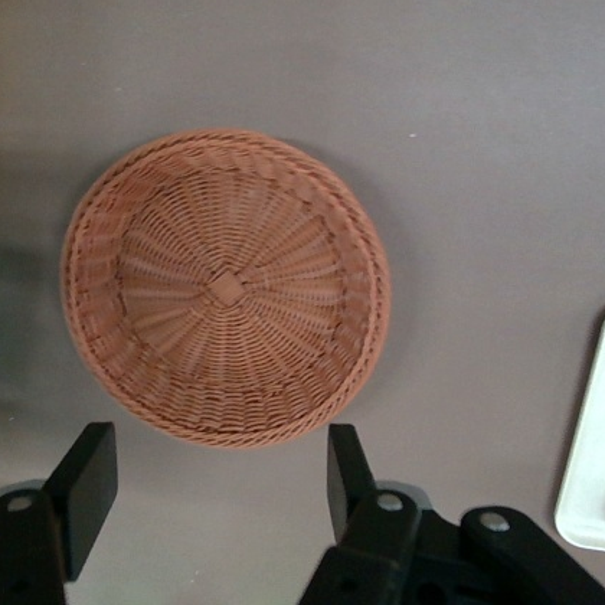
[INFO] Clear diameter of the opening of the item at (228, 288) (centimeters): 27.4
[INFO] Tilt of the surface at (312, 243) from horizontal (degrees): 1
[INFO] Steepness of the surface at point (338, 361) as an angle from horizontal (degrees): 55
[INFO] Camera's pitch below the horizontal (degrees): 71
